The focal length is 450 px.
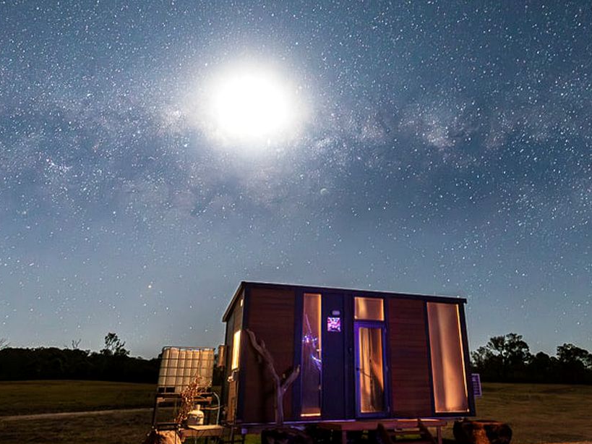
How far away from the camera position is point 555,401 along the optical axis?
116 feet

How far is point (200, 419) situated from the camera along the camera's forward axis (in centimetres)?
1270

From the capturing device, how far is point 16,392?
41927mm

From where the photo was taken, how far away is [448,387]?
14275 millimetres

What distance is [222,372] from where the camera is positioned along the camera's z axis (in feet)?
50.7

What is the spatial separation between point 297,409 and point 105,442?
27.7 ft

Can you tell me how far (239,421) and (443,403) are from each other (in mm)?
6448

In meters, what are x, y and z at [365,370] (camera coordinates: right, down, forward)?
(2.74, 5.56, 16.88)

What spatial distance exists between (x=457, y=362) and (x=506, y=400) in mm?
27591

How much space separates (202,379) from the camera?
16074 mm

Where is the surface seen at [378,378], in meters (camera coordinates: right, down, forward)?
(3.20, 5.81, 16.69)

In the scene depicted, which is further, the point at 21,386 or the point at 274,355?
the point at 21,386

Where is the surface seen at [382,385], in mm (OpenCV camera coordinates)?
(2970, 5353, 14740)

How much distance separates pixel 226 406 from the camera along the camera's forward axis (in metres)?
14.1

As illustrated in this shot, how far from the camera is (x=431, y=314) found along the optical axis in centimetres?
1454

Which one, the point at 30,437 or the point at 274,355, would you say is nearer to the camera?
the point at 274,355

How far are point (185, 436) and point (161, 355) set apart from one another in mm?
2956

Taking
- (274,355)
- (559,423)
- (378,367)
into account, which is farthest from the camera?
(559,423)

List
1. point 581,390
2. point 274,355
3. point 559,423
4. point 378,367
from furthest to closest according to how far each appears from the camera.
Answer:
1. point 581,390
2. point 559,423
3. point 378,367
4. point 274,355

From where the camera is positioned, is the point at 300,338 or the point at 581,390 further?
the point at 581,390

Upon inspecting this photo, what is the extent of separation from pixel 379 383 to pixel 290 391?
5375 mm

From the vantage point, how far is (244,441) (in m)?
15.7

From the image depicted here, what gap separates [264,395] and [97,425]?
13.9 m
